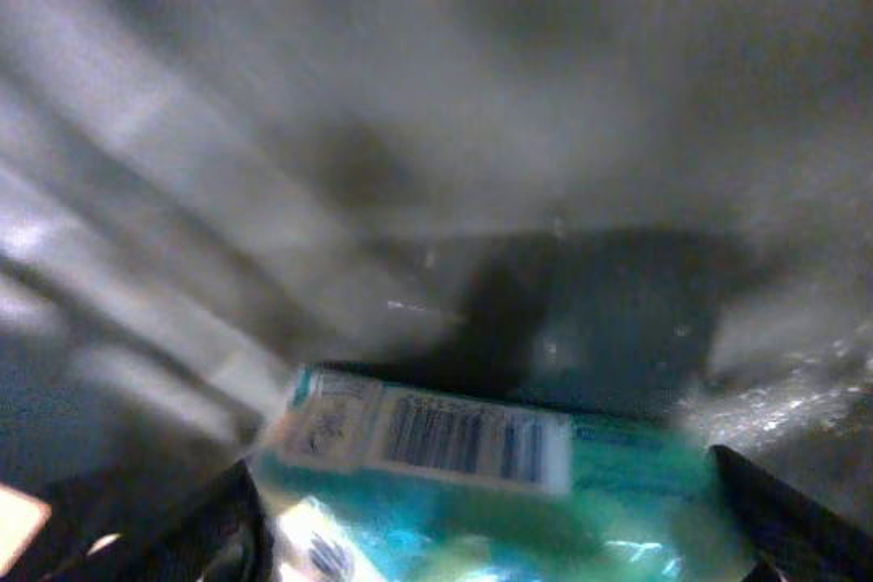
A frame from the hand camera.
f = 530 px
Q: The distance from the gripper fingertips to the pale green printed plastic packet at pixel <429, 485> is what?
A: Looks like 2.0 cm.
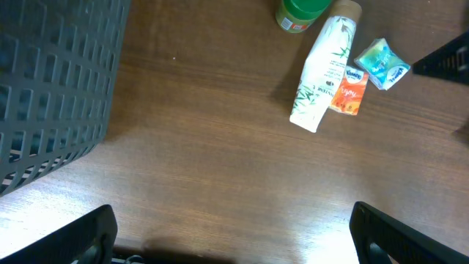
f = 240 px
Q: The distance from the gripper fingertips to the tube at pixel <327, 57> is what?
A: Looks like 36.3 cm.
